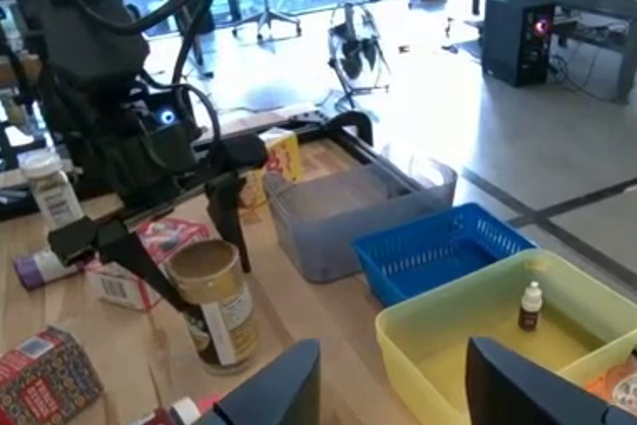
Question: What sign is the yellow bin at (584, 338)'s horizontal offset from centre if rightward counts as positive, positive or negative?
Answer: positive

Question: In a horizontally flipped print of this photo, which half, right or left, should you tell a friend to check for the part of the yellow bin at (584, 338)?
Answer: left

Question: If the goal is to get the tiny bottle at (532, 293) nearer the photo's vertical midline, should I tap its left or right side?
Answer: right

